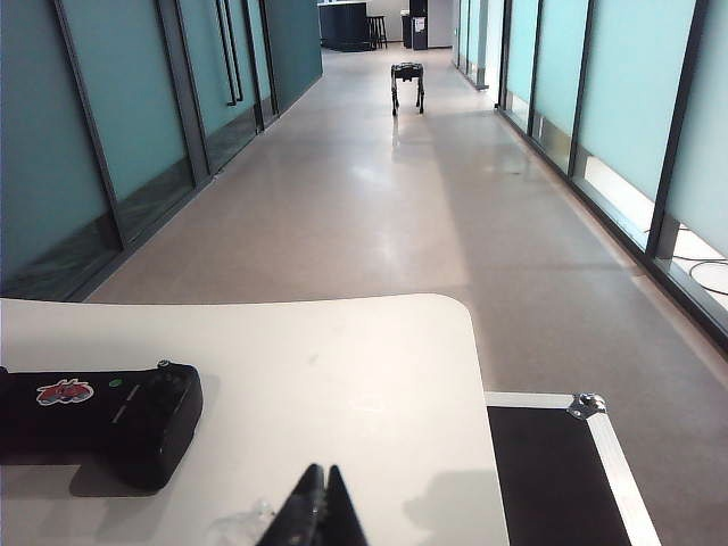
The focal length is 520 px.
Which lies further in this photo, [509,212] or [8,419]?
[509,212]

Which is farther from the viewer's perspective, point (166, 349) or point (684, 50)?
point (684, 50)

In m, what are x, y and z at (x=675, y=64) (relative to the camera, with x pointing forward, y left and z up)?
(1.889, -1.109, 0.755)

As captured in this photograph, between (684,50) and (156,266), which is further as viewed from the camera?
(156,266)

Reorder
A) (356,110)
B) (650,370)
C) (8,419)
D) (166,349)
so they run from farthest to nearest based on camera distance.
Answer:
(356,110)
(650,370)
(166,349)
(8,419)

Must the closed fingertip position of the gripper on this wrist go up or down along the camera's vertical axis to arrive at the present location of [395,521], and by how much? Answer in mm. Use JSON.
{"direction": "down", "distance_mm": 128}

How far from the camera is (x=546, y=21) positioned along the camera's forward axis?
347.0 cm

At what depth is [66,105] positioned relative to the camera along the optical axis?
2.04m

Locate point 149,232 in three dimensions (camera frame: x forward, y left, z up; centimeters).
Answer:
(266.0, 113.3, 19.9)

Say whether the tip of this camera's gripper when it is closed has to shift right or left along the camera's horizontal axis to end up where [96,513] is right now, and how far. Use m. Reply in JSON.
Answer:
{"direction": "left", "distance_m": 0.182}

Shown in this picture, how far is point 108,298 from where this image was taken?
210.4 cm

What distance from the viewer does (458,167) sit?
3505mm

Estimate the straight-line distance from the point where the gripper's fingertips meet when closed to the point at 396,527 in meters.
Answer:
0.28

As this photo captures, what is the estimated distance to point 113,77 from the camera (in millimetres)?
2377

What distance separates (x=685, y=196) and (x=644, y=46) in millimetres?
715

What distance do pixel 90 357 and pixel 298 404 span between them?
0.766 ft

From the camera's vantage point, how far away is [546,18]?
346.9 cm

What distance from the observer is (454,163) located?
3621 millimetres

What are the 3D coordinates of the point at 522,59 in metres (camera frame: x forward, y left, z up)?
(4.119, -1.205, 1.678)

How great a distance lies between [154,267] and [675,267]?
2169 millimetres

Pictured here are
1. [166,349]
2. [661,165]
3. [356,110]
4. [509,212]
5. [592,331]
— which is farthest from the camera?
[356,110]

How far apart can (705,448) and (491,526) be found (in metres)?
1.22

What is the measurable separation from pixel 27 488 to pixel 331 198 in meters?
2.77

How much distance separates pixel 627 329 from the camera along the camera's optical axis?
173.7 cm

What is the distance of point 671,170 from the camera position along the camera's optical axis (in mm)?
1929

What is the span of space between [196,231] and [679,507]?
2365 millimetres

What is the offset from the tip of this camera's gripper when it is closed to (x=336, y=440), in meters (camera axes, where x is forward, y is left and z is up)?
(0.314, 0.018, -0.097)
